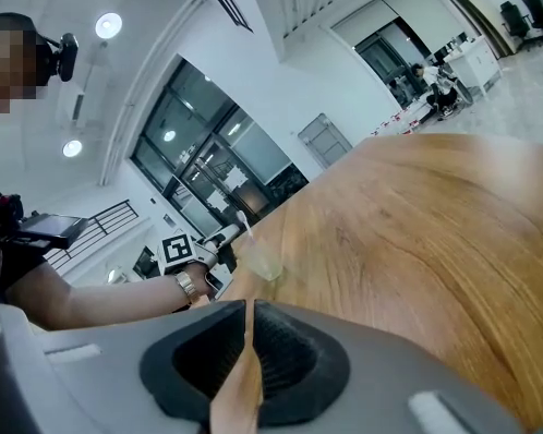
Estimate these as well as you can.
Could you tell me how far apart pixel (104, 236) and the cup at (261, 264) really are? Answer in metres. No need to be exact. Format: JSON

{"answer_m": 4.8}

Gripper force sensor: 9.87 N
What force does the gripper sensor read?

9.87 N

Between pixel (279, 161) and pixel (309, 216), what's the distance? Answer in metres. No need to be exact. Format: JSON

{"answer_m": 2.8}

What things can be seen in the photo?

Table, cup, gripper, person's arm, wristwatch, windows, ceiling lights, chairs

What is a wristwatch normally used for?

It is normally used for telling the time.

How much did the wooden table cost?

Can't tell from the photo

